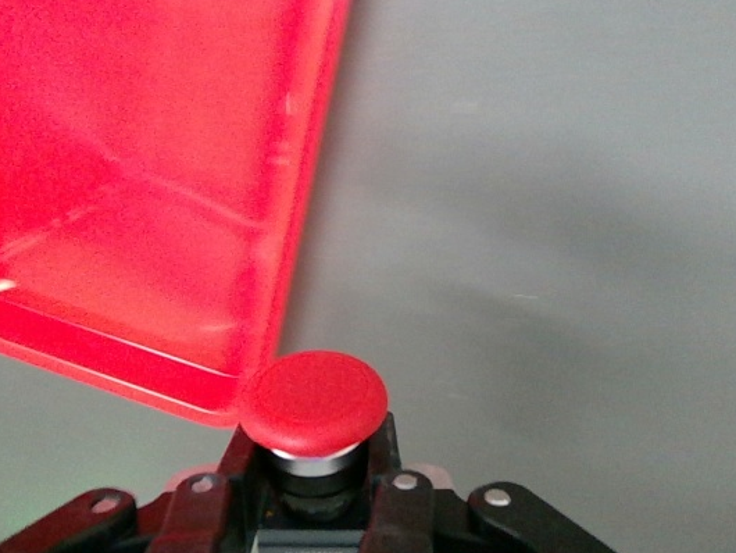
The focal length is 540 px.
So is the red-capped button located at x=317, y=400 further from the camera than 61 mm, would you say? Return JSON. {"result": true}
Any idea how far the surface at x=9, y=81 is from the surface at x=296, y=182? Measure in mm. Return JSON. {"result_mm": 194}
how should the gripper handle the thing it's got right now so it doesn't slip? Keep the jaws closed on the dark body below the round cap and move it gently.
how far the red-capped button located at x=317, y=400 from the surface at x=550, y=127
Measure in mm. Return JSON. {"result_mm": 211}
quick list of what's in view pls A red open bin or tray, a red mushroom-shaped button with a silver ring, black gripper jaws and a grey surface.
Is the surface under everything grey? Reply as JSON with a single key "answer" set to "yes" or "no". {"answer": "yes"}
